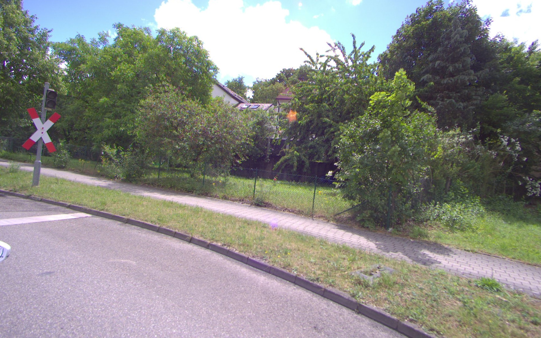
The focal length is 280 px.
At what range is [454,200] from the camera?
35.5 ft

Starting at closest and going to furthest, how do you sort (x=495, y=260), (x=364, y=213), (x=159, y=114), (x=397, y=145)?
(x=495, y=260) → (x=397, y=145) → (x=364, y=213) → (x=159, y=114)

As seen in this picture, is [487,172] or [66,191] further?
[487,172]

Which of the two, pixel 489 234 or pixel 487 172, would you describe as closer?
pixel 489 234

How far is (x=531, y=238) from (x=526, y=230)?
48.2 inches

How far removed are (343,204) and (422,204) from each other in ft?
9.97

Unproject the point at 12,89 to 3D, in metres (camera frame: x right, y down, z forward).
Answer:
(-9.36, -3.04, 10.05)

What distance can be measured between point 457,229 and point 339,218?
358cm

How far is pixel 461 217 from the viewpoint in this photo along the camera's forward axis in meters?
9.00

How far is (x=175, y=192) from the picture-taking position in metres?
11.2

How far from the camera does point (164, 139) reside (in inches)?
479

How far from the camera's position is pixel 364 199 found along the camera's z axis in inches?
356

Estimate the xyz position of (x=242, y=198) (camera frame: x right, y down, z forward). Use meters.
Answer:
(-1.12, 0.82, 10.67)

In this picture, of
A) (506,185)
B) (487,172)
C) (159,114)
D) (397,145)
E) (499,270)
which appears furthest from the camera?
(506,185)

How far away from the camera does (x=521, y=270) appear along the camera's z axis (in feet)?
18.3

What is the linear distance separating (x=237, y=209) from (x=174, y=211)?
6.90 feet

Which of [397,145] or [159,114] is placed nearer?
[397,145]

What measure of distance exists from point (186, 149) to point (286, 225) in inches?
252

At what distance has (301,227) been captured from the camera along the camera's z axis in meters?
7.23

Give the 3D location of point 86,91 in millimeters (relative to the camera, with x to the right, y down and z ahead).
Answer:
(-15077, -6656, 22687)

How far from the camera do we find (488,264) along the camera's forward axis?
5.73 meters

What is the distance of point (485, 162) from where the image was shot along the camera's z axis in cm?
1376

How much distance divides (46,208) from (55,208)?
0.17m
